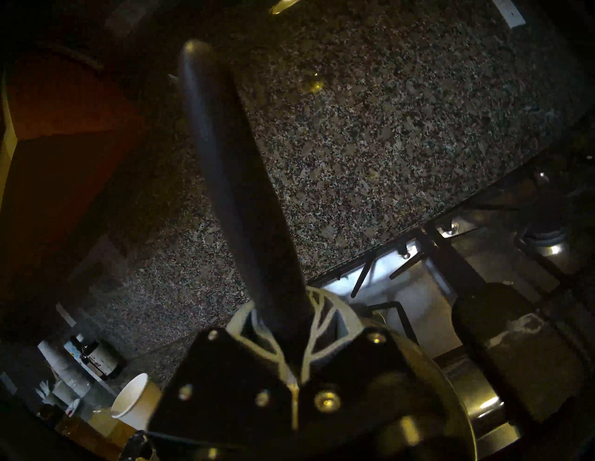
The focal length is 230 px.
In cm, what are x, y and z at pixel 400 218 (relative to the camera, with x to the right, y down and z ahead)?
(21.1, -2.1, 43.6)

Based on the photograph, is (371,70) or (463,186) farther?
(463,186)

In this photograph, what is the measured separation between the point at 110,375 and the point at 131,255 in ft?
1.785

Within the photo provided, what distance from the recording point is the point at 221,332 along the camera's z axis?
0.261 feet

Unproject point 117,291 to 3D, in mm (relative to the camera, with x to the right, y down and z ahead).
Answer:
(-524, 187, 608)

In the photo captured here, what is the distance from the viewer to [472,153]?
0.374 m

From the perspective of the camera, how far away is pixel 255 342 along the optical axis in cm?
8.5

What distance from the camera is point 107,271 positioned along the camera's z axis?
0.583 meters

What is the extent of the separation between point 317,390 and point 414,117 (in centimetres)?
44.2

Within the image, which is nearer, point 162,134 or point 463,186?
point 463,186

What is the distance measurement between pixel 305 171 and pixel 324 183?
0.139 feet

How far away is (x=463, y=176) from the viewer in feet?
1.284

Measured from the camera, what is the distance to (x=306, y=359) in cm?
7.0

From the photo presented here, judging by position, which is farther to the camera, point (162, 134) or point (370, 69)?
point (162, 134)

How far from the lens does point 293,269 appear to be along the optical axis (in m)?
0.083

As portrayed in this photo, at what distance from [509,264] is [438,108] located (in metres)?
0.285

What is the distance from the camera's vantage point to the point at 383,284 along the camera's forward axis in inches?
12.88

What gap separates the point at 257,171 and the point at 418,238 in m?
0.346

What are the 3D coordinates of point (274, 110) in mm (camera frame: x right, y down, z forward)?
(-33, -210, 390)

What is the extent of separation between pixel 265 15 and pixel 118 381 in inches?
43.34

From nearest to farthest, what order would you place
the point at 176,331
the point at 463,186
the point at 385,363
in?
the point at 385,363, the point at 463,186, the point at 176,331

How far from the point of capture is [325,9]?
1.039 ft

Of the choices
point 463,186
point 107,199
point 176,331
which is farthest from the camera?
point 176,331
